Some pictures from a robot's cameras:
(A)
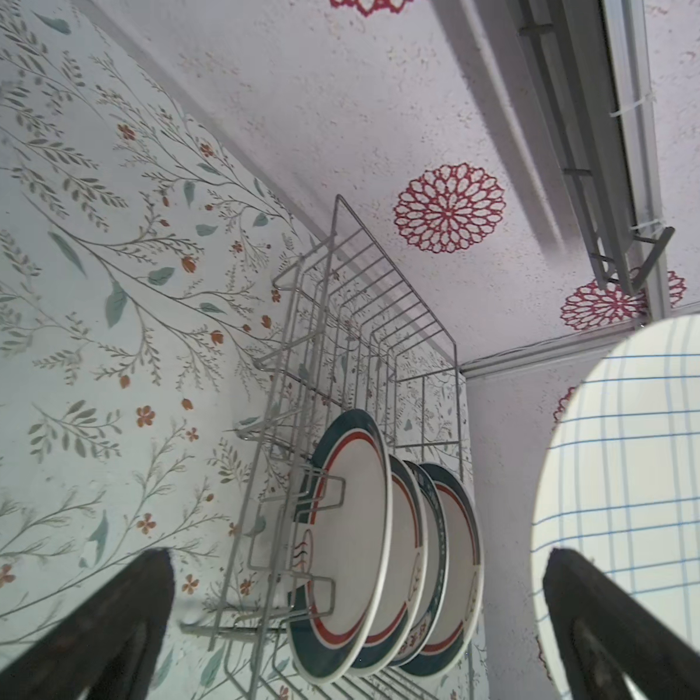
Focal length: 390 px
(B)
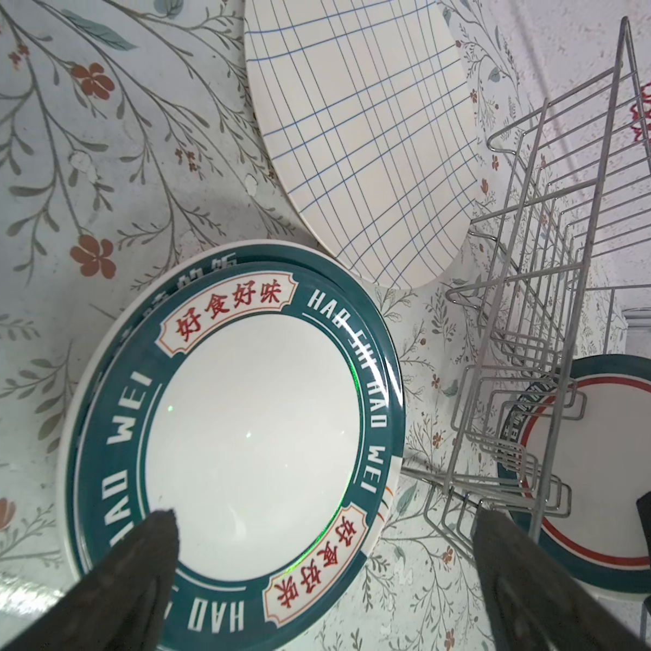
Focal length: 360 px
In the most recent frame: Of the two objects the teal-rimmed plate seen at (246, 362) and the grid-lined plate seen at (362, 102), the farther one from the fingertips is the grid-lined plate.
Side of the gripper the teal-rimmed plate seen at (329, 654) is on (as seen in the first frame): left
